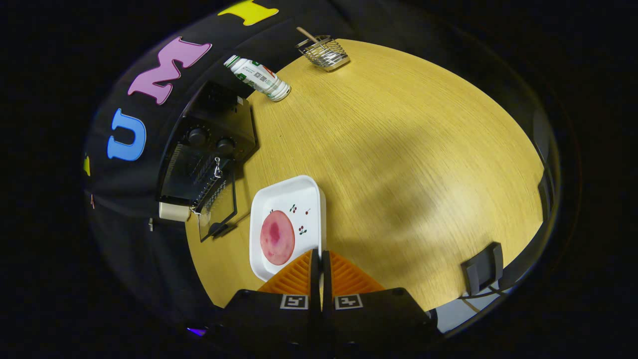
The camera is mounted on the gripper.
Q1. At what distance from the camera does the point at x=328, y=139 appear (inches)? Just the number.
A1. 10.0

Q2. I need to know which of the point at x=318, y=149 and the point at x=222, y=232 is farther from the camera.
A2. point at x=222, y=232

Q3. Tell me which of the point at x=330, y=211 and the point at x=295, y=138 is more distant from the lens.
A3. point at x=295, y=138

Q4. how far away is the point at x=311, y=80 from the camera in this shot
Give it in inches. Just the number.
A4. 12.2

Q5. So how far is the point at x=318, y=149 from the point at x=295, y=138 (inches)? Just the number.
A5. 2.4

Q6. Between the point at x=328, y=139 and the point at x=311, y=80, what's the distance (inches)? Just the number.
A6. 8.4

